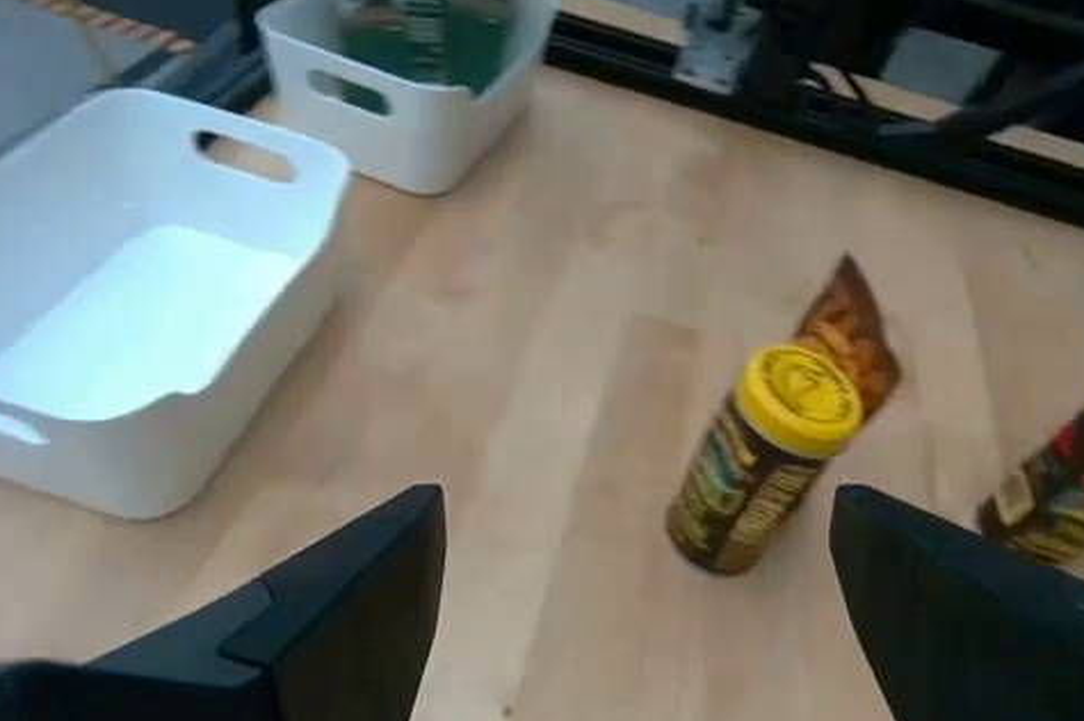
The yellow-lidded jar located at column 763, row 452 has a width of 4.5 centimetres.
